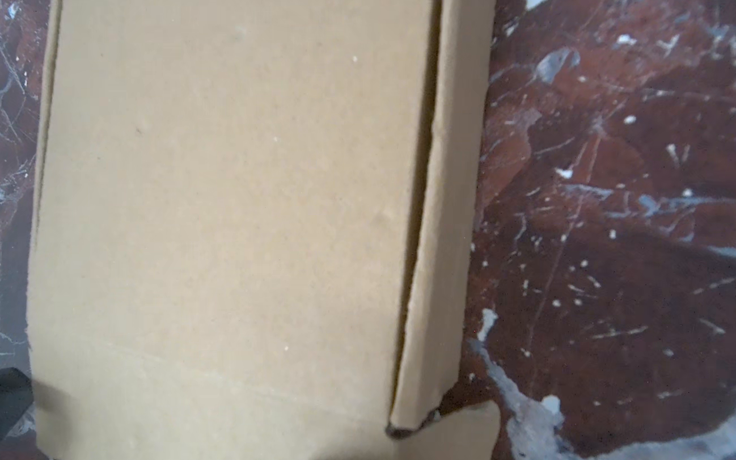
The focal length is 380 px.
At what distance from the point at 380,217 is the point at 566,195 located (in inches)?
2.59

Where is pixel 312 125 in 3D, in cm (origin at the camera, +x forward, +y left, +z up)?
(9.8, 1.4, 2.3)

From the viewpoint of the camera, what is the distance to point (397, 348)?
82 millimetres

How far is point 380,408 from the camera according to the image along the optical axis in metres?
0.082

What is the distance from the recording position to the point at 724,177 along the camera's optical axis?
10.4 cm

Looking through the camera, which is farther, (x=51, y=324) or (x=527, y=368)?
(x=51, y=324)

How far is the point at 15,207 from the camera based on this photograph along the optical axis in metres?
0.250

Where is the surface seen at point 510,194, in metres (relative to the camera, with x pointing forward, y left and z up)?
(0.126, -0.046, 0.010)

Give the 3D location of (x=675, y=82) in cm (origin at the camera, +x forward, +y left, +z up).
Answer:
(11.2, -8.5, 3.7)

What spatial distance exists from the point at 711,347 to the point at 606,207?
44mm

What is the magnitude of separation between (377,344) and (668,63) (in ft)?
0.360

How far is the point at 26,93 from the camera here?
25.5 cm

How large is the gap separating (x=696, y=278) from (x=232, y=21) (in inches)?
5.62

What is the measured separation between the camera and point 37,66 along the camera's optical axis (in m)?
0.253

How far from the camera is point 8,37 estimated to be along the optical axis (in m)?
0.272

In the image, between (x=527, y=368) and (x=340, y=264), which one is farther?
(x=527, y=368)

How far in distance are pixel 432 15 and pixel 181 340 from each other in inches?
4.03

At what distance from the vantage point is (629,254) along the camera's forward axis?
110 mm

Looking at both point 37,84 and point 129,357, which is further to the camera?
point 37,84

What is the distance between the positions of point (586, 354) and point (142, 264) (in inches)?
5.40

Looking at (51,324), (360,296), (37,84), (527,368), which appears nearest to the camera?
(360,296)

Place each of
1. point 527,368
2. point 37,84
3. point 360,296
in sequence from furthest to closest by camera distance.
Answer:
point 37,84
point 527,368
point 360,296

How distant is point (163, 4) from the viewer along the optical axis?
0.126 meters
